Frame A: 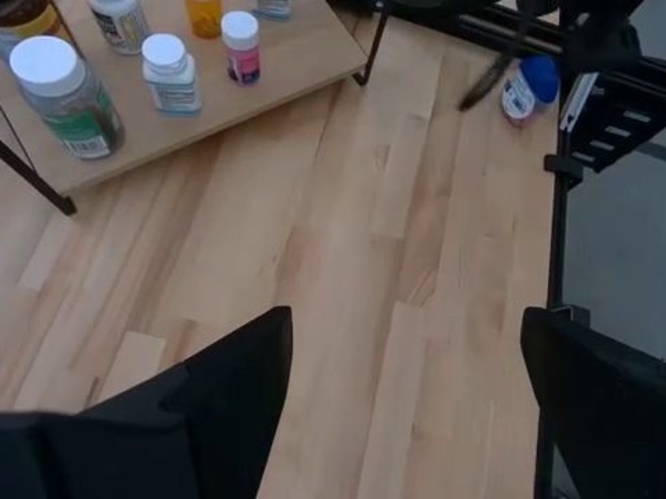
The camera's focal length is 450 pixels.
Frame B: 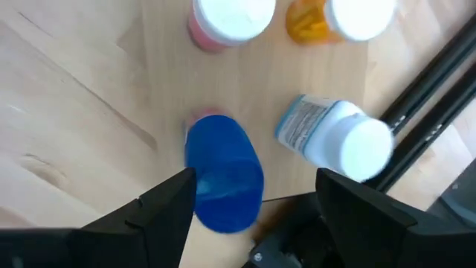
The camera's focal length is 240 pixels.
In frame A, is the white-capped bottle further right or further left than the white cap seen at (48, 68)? Right
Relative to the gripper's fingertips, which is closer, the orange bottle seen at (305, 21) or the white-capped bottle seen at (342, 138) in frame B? The white-capped bottle
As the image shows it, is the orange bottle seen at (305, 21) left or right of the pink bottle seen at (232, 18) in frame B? Right
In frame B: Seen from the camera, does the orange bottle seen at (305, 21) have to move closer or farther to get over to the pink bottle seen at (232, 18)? Closer
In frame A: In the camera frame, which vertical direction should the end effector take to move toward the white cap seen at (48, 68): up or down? Up
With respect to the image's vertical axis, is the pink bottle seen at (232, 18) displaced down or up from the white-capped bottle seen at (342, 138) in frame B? Up
